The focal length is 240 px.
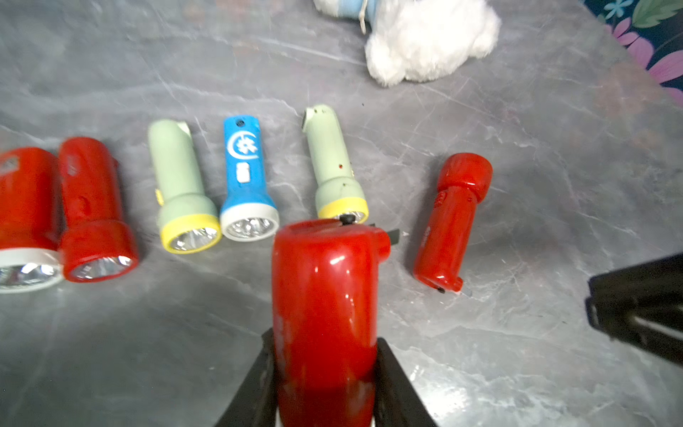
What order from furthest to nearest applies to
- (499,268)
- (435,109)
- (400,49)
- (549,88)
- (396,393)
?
(549,88)
(435,109)
(400,49)
(499,268)
(396,393)

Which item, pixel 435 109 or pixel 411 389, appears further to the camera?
pixel 435 109

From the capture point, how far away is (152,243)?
21.7 centimetres

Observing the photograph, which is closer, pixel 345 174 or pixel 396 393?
pixel 396 393

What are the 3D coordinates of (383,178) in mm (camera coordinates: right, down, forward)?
(57, -38, 261)

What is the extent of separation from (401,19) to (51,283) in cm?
39.3

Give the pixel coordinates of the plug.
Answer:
[392,236]

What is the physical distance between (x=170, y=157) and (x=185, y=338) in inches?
5.81

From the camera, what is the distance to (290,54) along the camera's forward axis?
0.314 m

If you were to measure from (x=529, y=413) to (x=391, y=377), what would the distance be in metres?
0.217

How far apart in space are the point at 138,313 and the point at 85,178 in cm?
11.5

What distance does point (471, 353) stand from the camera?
207 mm

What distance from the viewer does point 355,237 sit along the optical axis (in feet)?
0.228

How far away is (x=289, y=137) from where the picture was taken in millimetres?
270

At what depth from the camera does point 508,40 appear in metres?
0.363

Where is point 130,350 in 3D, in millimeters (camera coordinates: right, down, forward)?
(-158, 100, 188)

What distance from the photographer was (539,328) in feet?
0.718

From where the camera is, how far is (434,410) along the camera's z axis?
190 millimetres
